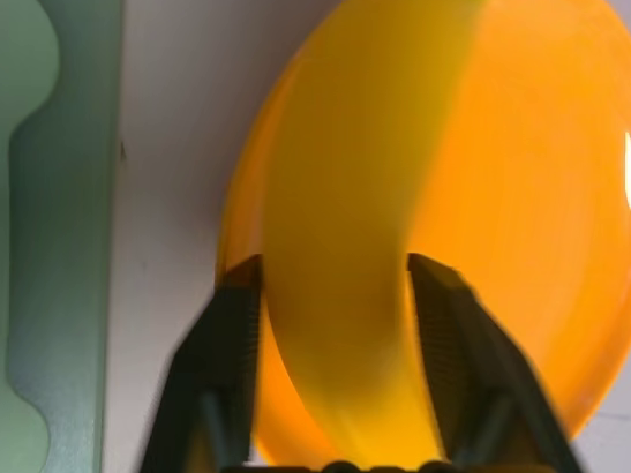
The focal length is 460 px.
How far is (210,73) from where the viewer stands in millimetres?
133

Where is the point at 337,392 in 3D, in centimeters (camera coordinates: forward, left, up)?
(12.9, -0.6, -4.5)

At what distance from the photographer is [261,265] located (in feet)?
0.397

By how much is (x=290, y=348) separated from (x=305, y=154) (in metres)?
0.053

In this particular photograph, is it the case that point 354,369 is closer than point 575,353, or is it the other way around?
point 354,369

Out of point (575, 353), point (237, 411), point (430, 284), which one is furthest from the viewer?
point (575, 353)

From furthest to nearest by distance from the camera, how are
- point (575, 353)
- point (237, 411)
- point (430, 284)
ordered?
point (575, 353) > point (430, 284) > point (237, 411)

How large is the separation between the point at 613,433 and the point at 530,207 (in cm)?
16.9

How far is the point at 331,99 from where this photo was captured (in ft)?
0.386

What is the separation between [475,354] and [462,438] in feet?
0.055

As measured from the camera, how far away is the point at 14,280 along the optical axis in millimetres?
117

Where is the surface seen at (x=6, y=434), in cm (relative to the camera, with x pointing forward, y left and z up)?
(12.1, 8.6, -5.5)

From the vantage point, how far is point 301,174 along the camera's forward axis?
0.388ft

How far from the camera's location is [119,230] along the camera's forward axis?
4.99 inches

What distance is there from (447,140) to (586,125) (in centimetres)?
6.9

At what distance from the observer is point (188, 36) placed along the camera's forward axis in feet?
0.422

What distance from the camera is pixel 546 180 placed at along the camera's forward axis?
174 millimetres

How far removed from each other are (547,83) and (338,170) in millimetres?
97

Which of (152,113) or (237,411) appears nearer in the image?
(237,411)

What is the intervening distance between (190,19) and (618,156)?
0.564 feet

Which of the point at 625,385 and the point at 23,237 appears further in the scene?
the point at 625,385

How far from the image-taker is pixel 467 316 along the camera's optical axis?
99mm

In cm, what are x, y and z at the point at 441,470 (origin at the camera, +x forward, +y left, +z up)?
(6.1, -1.7, -3.2)
